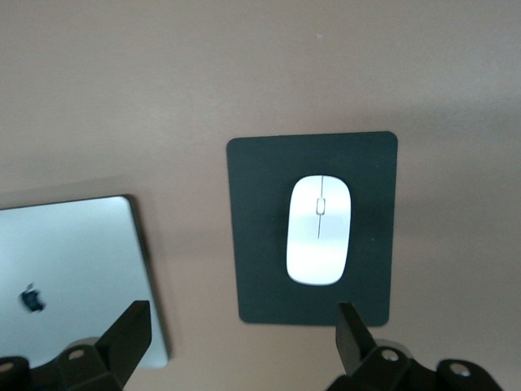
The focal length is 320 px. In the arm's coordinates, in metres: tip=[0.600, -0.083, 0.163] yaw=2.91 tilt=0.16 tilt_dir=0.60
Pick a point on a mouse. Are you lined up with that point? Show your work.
Mouse: at (319, 223)
Where the gripper would land: (270, 225)
Offset right in the image ≈ 0.047 m
Offset up in the image ≈ 0.012 m
Image right, in the arm's axes = (cos(yaw), sin(yaw)) = (cos(2.91), sin(2.91)) = (-0.973, 0.230)
Image up, in the arm's axes = (-sin(yaw), cos(yaw)) = (-0.230, -0.973)
Move = offset right × image right + offset up × image up = 0.047 × (-0.973, 0.230) + 0.012 × (-0.230, -0.973) = (-0.048, -0.001) m
Target = tip + move = (0.600, -0.083) + (-0.048, -0.001) = (0.552, -0.084) m
Length of the move = √((-0.048)² + (-0.001)²) = 0.048 m
Lined up (within 0.02 m)? 0.048 ≥ 0.02, so no
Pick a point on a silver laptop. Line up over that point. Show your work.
Silver laptop: at (73, 268)
Where the gripper would land: (270, 225)
Offset right in the image ≈ -0.225 m
Offset up in the image ≈ -0.052 m
Image right, in the arm's axes = (cos(yaw), sin(yaw)) = (cos(2.91), sin(2.91)) = (-0.973, 0.230)
Image up, in the arm's axes = (-sin(yaw), cos(yaw)) = (-0.230, -0.973)
Move = offset right × image right + offset up × image up = -0.225 × (-0.973, 0.230) + (-0.052) × (-0.230, -0.973) = (0.231, -0.001) m
Target = tip + move = (0.600, -0.083) + (0.231, -0.001) = (0.831, -0.084) m
Length of the move = √(0.231² + (-0.001)²) = 0.231 m
Lined up before the move (within 0.02 m)? 0.231 ≥ 0.02, so no
